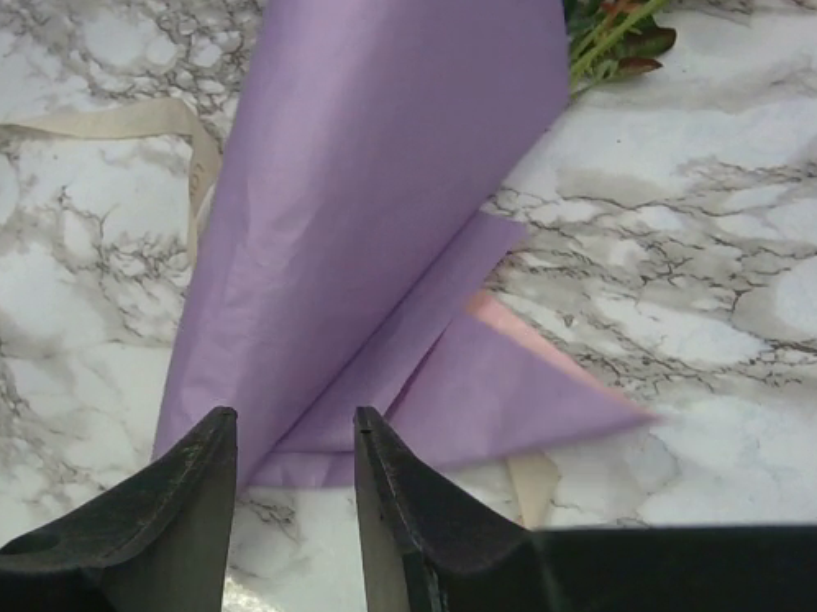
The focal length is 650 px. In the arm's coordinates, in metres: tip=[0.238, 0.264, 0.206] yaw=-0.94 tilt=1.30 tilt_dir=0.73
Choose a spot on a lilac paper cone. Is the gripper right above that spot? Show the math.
Lilac paper cone: pixel (407, 71)
Spot straight below the gripper: (428, 526)
Gap right in the picture ≈ 0.024 m (measured parallel to the ground, though from here the point appears left of the landing spot)
Gap up in the picture ≈ 0.171 m
Picture right, in the arm's axes = (cos(yaw), sin(yaw)) = (cos(-0.94), sin(-0.94)) = (0.590, -0.808)
Picture up, in the arm's axes = (-sin(yaw), cos(yaw)) = (0.808, 0.590)
Move = gap right * picture right + gap up * picture up = 0.024 * (0.590, -0.808) + 0.171 * (0.808, 0.590) = (0.152, 0.081) m
Target = tip + move = (0.238, 0.264) + (0.152, 0.081) = (0.390, 0.345) m
Length of the move = sqrt(0.152^2 + 0.081^2) = 0.172 m
Lined up (within 0.02 m)? 0.172 >= 0.02, so no
